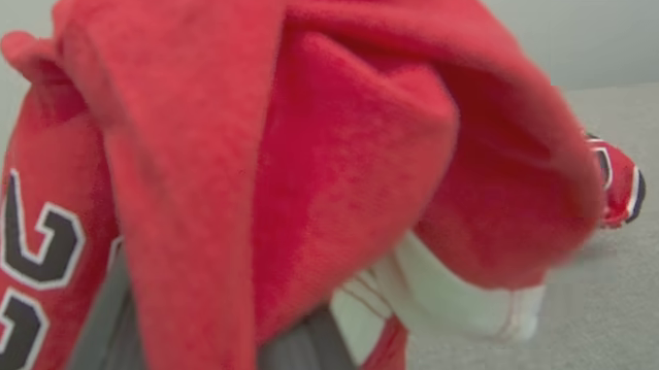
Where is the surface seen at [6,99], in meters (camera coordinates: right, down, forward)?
(-0.450, -0.116, 0.627)

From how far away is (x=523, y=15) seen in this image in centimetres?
91.5

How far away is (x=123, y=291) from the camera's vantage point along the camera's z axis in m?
0.07

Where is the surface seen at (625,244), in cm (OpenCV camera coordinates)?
(17.6, 3.5, 35.4)

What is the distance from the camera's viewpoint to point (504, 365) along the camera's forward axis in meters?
0.28

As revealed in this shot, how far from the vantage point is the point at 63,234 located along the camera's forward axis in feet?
0.27

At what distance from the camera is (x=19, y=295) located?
0.263 ft

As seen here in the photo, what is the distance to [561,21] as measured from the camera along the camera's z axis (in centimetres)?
95.5

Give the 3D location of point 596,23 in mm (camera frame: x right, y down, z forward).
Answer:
(475, -294, 991)

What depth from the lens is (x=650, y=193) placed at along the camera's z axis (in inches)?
16.03

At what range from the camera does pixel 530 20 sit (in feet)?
3.04

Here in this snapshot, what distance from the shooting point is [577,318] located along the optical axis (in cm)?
30.1
